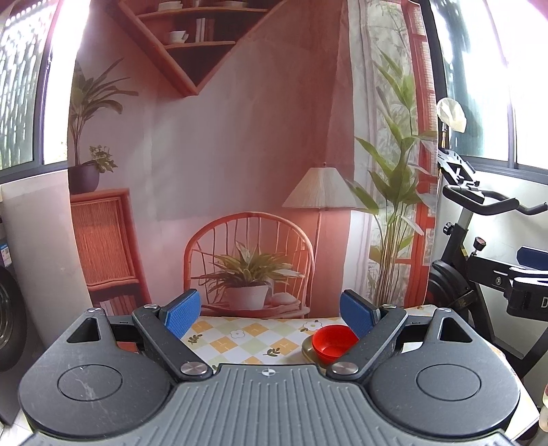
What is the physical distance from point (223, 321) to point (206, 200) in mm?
369

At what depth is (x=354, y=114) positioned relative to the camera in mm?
710

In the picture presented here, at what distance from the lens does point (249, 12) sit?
550 mm

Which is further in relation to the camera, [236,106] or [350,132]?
[350,132]

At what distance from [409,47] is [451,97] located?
2.680 ft

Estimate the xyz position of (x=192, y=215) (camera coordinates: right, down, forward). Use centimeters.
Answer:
(-21.5, -4.7, 70.5)

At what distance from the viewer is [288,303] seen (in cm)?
87.4

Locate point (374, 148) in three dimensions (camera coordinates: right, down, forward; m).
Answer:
(0.345, -0.271, 0.753)

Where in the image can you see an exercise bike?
[473, 261]

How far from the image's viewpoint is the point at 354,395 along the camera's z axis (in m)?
0.048

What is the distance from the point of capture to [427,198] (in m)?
0.835

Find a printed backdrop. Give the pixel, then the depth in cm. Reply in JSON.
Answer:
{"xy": [240, 154], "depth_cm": 68.2}

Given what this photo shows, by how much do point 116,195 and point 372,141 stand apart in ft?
2.628

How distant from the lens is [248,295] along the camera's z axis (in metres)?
0.841

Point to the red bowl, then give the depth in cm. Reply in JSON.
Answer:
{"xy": [334, 344], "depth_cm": 58.7}

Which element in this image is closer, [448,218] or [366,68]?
[366,68]

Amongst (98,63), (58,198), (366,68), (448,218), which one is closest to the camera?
(98,63)

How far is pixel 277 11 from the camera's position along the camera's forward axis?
56.2cm

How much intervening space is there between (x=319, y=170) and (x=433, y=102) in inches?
22.85

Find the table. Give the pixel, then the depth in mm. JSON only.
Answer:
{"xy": [250, 338], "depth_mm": 674}

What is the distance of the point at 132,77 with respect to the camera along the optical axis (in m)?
0.548
